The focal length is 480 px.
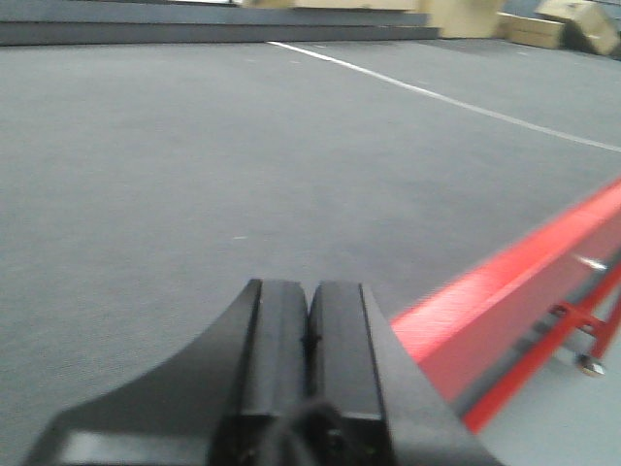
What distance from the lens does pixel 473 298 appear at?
0.339 m

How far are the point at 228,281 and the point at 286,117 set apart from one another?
1.363 ft

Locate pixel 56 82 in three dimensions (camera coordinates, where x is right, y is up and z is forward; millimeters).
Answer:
(-386, 193, 748)

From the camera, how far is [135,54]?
100.4 centimetres

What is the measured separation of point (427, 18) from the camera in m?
1.695

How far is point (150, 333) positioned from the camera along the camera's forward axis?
28.8 cm

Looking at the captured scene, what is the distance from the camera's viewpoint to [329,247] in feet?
1.311

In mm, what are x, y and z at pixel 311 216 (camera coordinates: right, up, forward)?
(7, -9, 447)

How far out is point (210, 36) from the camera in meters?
1.177

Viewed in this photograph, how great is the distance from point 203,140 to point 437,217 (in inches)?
11.70

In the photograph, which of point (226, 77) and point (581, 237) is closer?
point (581, 237)

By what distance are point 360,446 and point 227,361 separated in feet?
0.088

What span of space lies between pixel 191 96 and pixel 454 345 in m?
0.588

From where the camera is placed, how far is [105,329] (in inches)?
11.24

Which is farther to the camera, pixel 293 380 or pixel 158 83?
pixel 158 83

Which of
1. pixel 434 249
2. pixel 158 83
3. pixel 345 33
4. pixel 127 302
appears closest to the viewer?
pixel 127 302

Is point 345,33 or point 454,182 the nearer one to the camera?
point 454,182

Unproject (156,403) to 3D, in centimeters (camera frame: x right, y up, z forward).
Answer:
(-2.2, -2.9, 6.9)

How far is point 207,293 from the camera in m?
0.327

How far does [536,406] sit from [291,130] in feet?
3.805

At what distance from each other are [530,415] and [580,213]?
1020 millimetres

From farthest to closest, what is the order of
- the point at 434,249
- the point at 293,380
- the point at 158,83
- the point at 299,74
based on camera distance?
the point at 299,74 > the point at 158,83 > the point at 434,249 > the point at 293,380

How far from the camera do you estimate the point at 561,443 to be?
1.235 meters
